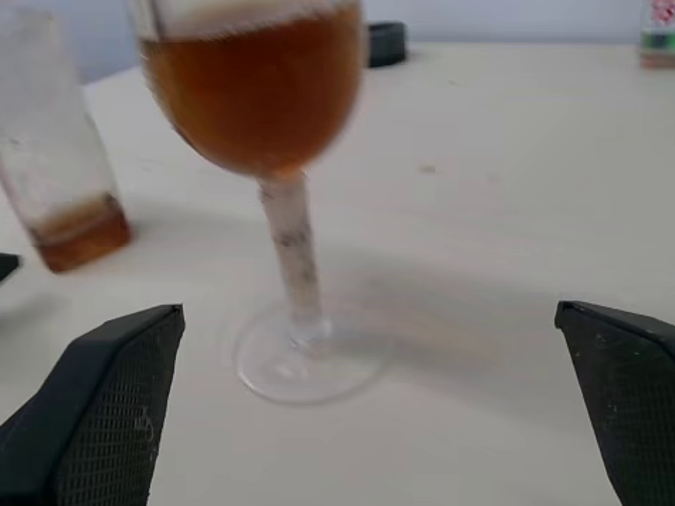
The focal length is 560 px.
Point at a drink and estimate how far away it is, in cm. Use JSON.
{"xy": [254, 77], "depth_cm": 15.0}
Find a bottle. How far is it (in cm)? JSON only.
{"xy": [7, 64], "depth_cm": 27.7}
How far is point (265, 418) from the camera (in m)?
0.203
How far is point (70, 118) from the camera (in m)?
0.309
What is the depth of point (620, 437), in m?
0.082
